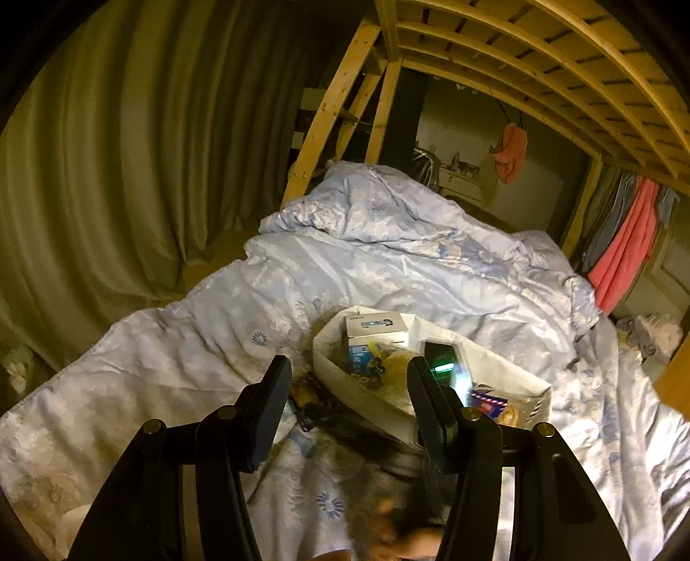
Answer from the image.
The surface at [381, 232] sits 63.7 centimetres from the camera.
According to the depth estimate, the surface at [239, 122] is 129.6 centimetres from the camera.
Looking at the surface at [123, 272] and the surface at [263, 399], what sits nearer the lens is the surface at [263, 399].
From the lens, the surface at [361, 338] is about 33.5 centimetres away.
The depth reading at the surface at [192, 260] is 127.0 centimetres.
